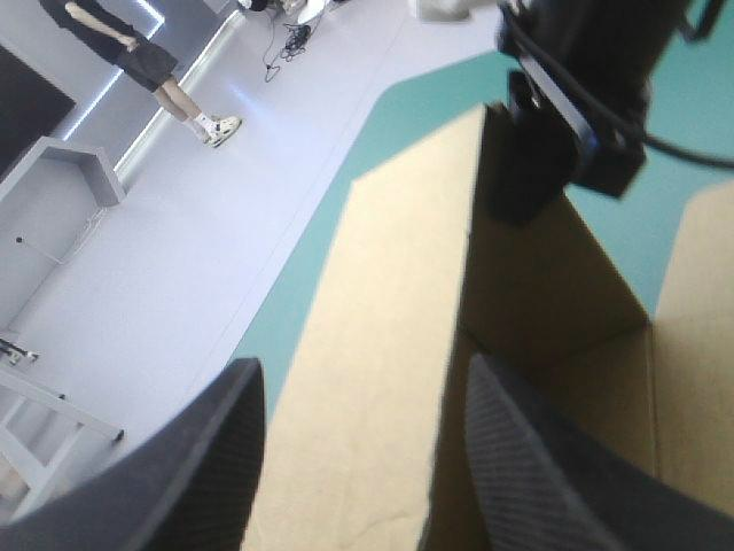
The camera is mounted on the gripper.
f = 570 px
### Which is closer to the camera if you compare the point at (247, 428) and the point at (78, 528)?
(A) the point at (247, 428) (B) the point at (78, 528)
B

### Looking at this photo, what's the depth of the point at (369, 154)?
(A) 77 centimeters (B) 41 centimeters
A

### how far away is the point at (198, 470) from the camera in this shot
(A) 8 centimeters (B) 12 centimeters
A

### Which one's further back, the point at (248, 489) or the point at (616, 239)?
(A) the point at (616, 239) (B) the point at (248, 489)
A

